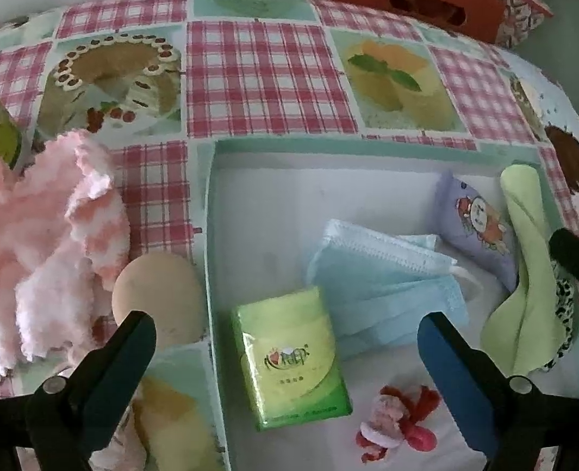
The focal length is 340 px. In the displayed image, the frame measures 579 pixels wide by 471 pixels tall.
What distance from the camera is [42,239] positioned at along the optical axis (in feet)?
0.475

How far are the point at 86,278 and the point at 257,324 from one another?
0.292 ft

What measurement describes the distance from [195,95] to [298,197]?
10.3 cm

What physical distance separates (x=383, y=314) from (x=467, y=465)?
0.144 metres

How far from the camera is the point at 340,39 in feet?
0.860

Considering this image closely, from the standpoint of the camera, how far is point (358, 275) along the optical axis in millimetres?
176

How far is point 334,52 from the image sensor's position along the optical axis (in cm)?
25.5

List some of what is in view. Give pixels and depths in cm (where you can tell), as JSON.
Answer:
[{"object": "tabletop", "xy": [265, 66], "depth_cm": 23.3}, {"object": "tray", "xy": [210, 240]}]

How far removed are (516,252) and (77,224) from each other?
0.279 meters

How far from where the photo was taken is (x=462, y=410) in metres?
0.074

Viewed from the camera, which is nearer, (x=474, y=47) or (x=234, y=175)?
(x=234, y=175)

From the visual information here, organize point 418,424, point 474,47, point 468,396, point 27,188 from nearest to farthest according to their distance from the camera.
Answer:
point 468,396, point 27,188, point 418,424, point 474,47

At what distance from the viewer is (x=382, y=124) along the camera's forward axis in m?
0.241

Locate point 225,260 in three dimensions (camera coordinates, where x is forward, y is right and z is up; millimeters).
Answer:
(179, -35, -14)

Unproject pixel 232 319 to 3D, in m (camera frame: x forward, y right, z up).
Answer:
(0.153, -0.027, -0.040)

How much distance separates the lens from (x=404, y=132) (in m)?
0.245

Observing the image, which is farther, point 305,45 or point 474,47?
point 474,47

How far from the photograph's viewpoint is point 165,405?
0.150 meters
